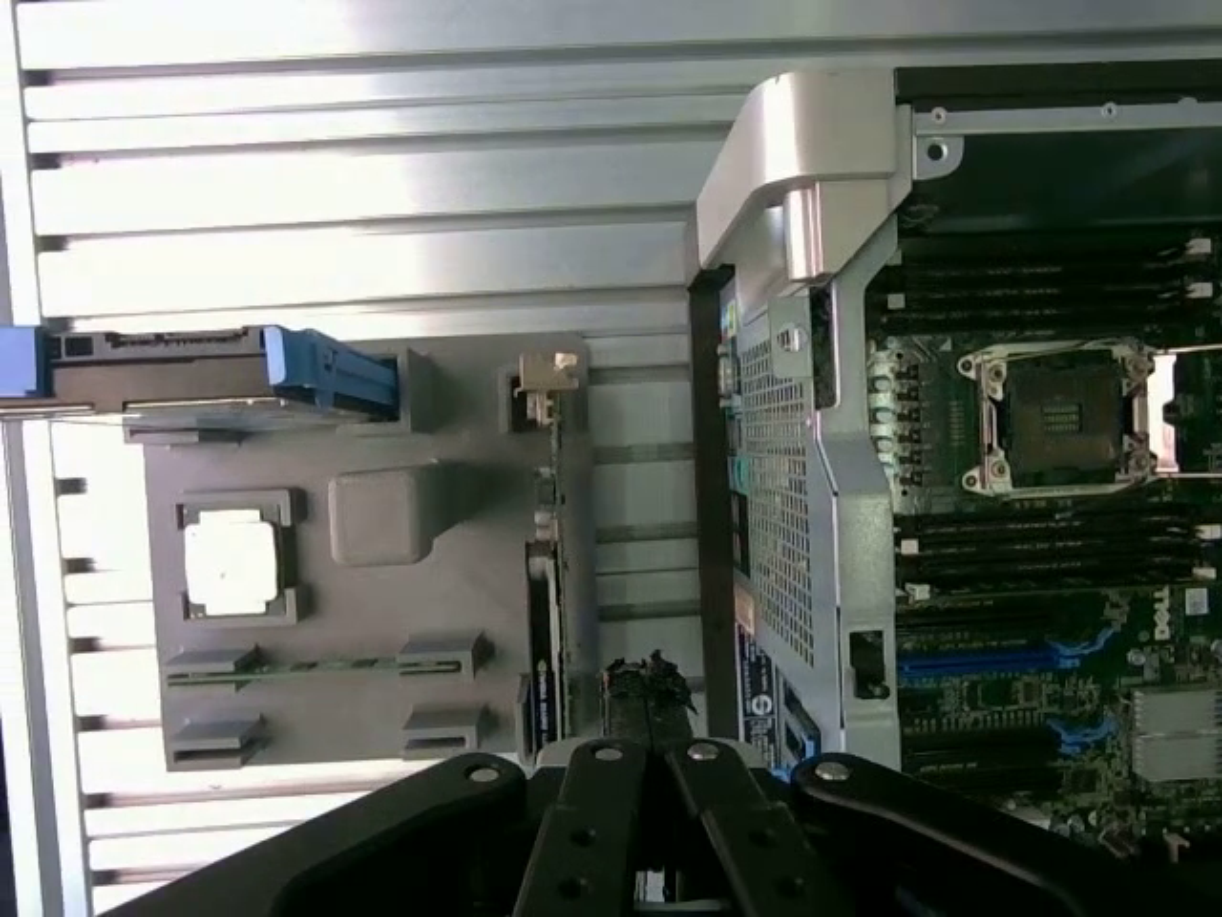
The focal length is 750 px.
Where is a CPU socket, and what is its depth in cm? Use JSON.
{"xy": [1062, 402], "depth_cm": 36.2}
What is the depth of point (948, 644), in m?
0.37
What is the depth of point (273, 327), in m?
0.21
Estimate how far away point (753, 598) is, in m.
0.33
